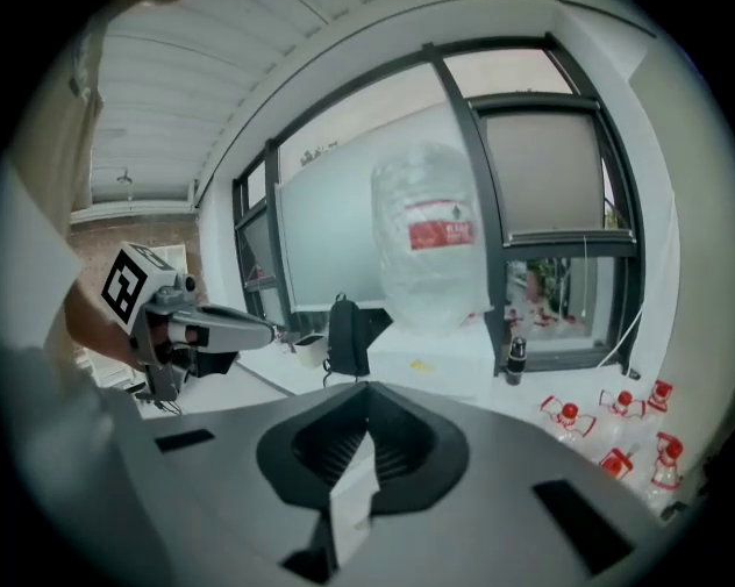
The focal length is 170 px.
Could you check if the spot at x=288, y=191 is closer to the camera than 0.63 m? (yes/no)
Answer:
No.
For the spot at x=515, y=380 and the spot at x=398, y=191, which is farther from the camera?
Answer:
The spot at x=515, y=380.
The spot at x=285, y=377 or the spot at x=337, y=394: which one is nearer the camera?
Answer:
The spot at x=337, y=394.
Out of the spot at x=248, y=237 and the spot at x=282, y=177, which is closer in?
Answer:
The spot at x=282, y=177.
